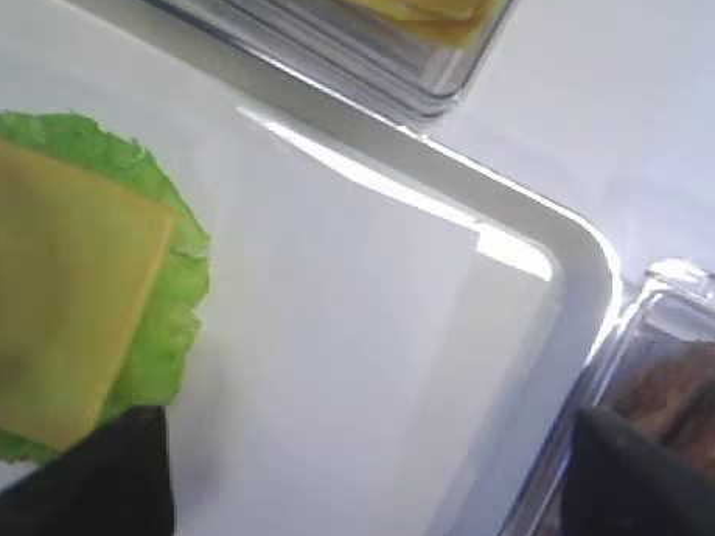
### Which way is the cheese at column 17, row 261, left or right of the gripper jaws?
I'm going with left.

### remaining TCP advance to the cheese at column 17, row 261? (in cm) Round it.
About 12 centimeters along the axis.

